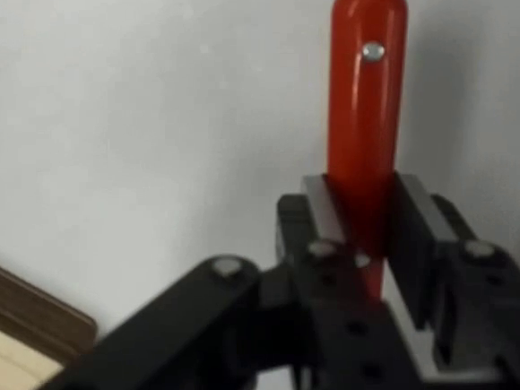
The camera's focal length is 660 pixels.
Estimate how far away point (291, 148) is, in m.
0.200
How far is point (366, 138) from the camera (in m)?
0.154
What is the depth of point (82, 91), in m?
0.202
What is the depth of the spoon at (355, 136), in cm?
15.8
